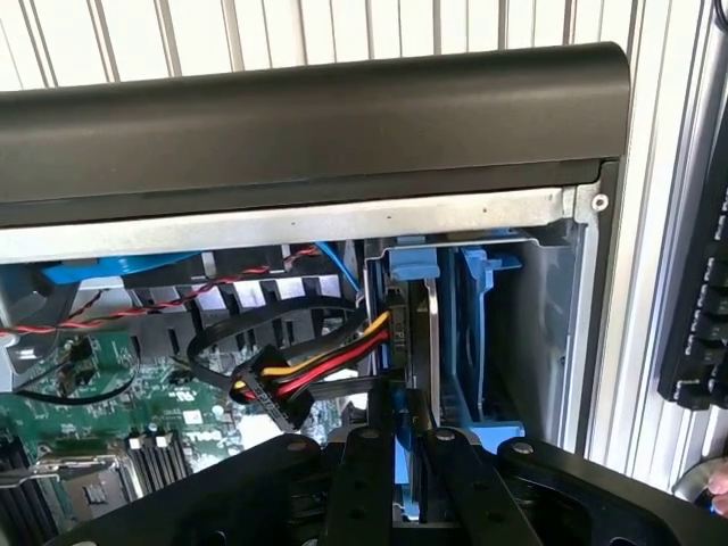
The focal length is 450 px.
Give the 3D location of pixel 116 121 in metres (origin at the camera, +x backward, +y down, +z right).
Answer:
(-0.125, -0.044, -0.070)

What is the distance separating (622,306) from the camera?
33.4 centimetres

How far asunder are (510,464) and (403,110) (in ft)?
0.304

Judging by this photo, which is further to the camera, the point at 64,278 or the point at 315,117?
the point at 64,278

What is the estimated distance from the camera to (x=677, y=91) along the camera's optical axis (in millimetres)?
283

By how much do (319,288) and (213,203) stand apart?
9.3cm

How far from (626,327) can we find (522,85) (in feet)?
0.934

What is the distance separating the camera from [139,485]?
0.365 m

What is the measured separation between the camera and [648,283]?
1.076 ft

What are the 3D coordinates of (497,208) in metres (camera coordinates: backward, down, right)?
(-0.132, -0.020, 0.040)

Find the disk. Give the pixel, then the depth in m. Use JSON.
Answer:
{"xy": [418, 354], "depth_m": 0.170}

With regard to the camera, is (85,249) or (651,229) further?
(651,229)

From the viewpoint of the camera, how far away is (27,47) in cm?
27.6

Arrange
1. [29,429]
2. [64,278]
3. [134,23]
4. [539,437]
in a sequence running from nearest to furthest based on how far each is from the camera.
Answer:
[64,278]
[539,437]
[134,23]
[29,429]

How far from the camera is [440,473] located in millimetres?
91

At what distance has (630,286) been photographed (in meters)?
0.329

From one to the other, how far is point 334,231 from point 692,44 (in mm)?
284

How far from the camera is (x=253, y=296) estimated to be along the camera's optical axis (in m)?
0.222
